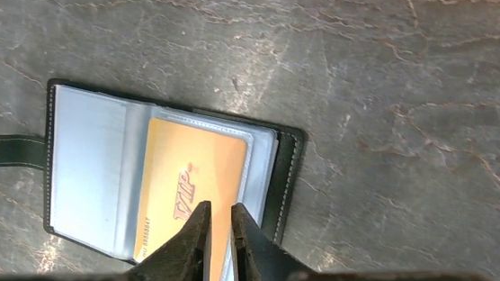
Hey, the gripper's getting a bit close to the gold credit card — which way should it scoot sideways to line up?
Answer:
left
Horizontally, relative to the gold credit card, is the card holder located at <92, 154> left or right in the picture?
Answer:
left
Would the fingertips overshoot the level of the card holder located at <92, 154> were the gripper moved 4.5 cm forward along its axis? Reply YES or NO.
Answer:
NO.
